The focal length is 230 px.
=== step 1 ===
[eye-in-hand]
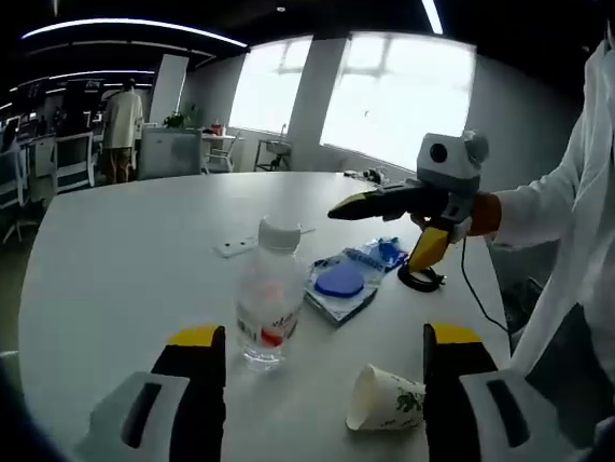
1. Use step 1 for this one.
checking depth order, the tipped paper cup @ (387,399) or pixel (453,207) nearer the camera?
The tipped paper cup @ (387,399)
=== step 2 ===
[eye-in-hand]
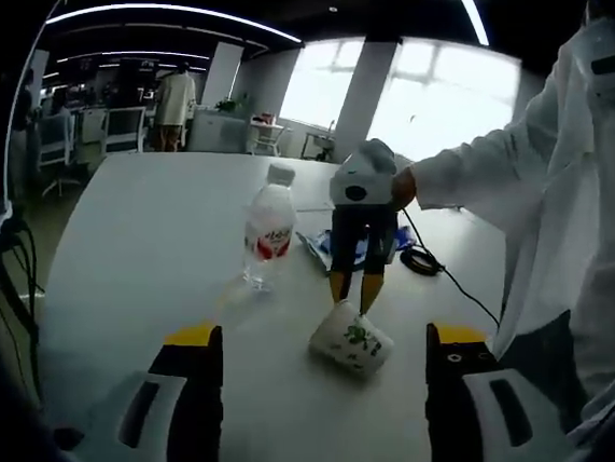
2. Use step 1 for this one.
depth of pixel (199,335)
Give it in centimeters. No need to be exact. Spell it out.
Nine centimetres
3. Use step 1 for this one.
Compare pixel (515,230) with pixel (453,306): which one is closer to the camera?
Pixel (515,230)
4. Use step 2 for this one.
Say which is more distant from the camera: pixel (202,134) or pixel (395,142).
Pixel (395,142)
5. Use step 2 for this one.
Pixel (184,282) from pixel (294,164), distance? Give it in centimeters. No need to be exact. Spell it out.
Ninety-two centimetres
